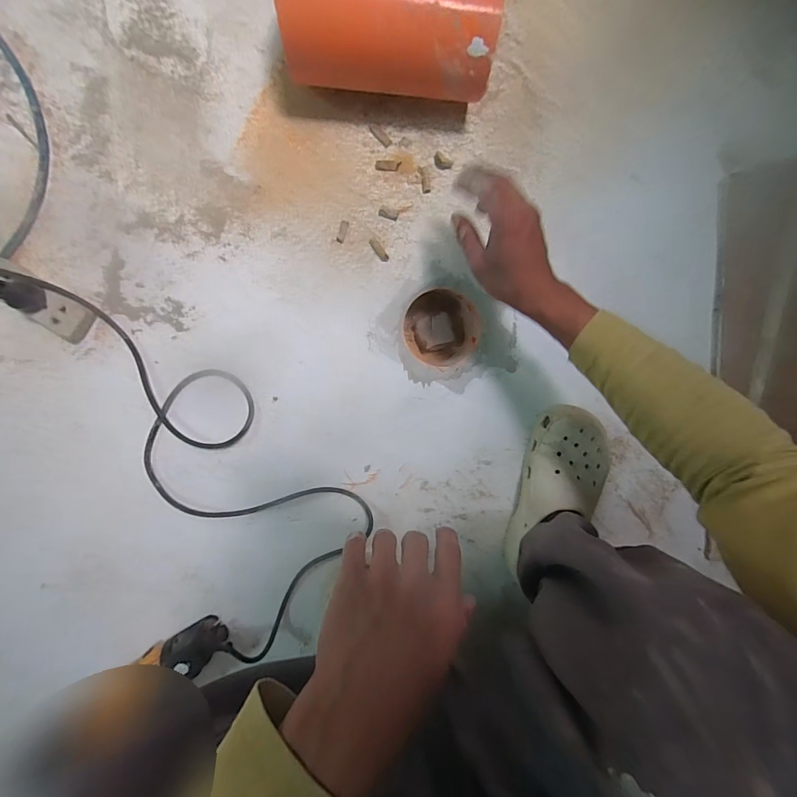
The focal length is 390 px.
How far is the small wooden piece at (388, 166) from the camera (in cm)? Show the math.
Endpoints: (374, 165), (400, 165)
Real span ≈ 3.2 cm
Span in the image = 400 - 374 = 26 px
Distance from the camera = focal length * real span / span in the image = 390 * 3.2 / 26 = 48.0 cm
